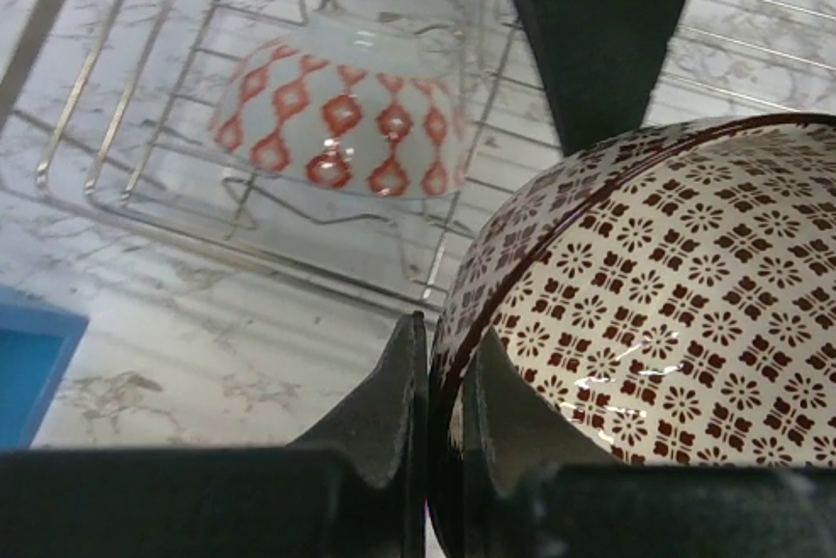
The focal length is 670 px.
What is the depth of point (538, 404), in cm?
9.3
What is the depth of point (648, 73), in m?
0.183
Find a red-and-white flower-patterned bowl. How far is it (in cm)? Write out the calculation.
Pixel: (339, 104)
Endpoints: (234, 74), (463, 135)
Span in the image = √((463 − 234)² + (135 − 74)²) = 237 px
True span ≈ 9.8 cm
Distance = focal length × true span ÷ span in the image = 670 × 9.8 ÷ 237 = 27.7 cm
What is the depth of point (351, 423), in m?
0.086
